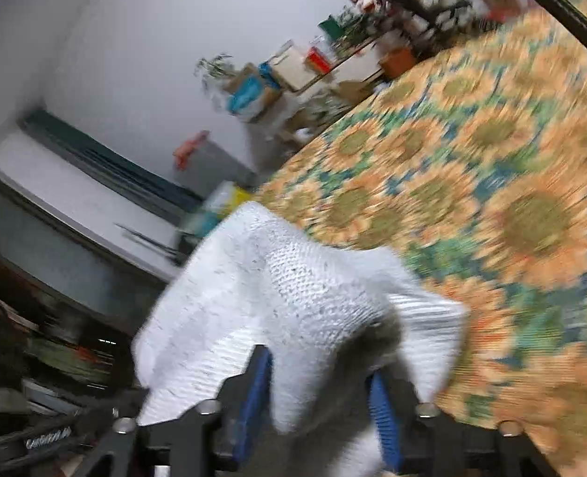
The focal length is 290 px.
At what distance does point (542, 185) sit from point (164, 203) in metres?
2.952

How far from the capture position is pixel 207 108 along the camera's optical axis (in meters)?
2.325

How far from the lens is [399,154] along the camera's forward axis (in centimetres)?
24.2

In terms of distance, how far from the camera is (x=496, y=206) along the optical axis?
0.473 feet

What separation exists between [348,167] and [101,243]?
2.412 m

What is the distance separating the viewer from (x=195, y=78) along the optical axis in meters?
2.119

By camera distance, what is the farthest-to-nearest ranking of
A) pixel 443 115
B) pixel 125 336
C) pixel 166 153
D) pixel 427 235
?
pixel 166 153 → pixel 125 336 → pixel 443 115 → pixel 427 235

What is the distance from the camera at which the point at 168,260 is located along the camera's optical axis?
2.476 m

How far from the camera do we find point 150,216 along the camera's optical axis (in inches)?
101.17

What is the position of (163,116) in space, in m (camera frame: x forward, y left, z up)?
(2.298, 1.209, 1.160)

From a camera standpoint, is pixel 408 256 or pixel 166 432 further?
pixel 408 256

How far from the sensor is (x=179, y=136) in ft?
8.066

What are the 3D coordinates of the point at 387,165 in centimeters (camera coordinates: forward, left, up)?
(24.6, -8.4, 6.8)

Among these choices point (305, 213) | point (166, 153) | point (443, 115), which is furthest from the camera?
point (166, 153)

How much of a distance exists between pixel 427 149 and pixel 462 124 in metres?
0.042

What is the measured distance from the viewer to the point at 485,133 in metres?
0.179

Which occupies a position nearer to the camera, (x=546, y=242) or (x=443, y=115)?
(x=546, y=242)

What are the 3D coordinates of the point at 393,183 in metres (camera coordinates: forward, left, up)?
(0.227, -0.082, 0.048)

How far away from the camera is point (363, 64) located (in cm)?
187.4

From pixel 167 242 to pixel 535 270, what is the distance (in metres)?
2.808

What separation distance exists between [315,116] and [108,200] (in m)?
1.956

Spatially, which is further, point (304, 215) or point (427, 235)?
point (304, 215)

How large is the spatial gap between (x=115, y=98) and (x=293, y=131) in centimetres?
173.6
